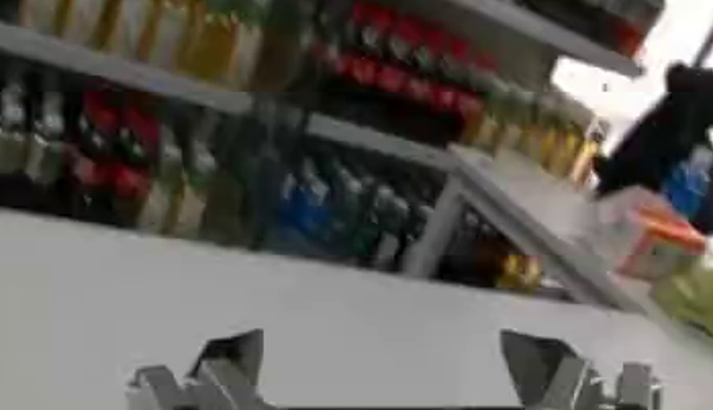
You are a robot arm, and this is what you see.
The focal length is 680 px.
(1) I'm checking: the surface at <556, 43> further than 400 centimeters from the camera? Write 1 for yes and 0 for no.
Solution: 0
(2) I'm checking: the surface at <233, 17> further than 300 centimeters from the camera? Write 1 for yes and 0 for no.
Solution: 0
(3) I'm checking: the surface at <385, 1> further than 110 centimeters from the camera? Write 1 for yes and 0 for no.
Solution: 1
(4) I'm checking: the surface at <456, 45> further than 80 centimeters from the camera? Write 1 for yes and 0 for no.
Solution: 1
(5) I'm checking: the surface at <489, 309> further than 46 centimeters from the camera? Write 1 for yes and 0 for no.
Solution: 1
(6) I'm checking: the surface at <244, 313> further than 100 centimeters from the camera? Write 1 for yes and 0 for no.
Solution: 0
